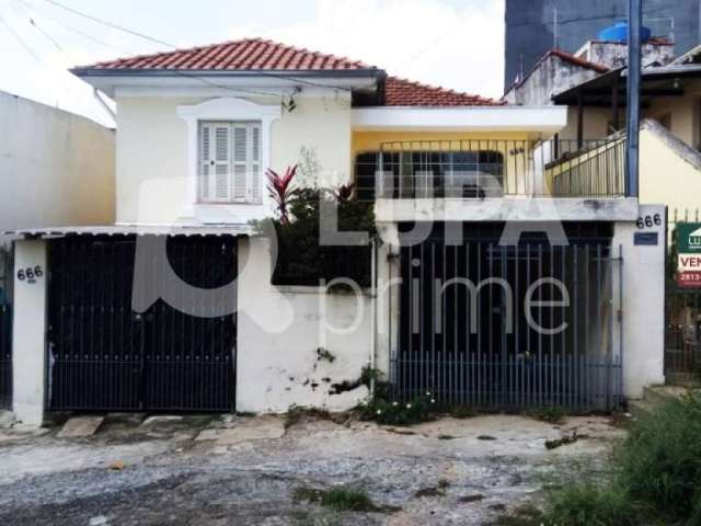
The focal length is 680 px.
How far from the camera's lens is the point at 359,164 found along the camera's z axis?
517 inches

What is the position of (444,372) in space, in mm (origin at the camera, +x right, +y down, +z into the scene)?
(1236, 1438, 8961)

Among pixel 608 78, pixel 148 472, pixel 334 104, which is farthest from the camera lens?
pixel 608 78

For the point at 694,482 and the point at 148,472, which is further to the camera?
the point at 148,472

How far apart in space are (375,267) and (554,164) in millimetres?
7119

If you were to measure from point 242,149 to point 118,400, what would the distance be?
502 centimetres

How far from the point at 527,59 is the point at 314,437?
17990 mm

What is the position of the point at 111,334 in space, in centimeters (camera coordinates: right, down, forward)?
(-316, 95, 897)

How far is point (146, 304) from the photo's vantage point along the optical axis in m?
8.99

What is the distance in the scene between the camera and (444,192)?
1205cm

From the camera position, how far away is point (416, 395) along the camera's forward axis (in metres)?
8.93

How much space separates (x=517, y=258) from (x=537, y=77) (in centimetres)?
1118

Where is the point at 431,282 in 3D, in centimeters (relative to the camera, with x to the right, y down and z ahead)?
(112, 27, 943)

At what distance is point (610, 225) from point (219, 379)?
220 inches

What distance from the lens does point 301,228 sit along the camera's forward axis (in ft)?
29.2

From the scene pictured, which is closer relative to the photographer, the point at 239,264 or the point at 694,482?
the point at 694,482

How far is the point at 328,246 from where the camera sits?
29.3ft

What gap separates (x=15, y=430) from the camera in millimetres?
8555

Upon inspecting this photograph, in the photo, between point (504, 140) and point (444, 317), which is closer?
point (444, 317)

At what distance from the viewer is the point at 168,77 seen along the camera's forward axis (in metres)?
11.5

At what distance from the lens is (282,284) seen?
901 cm

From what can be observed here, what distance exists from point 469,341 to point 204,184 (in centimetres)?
558

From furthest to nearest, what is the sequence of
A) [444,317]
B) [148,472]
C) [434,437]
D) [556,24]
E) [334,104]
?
1. [556,24]
2. [334,104]
3. [444,317]
4. [434,437]
5. [148,472]
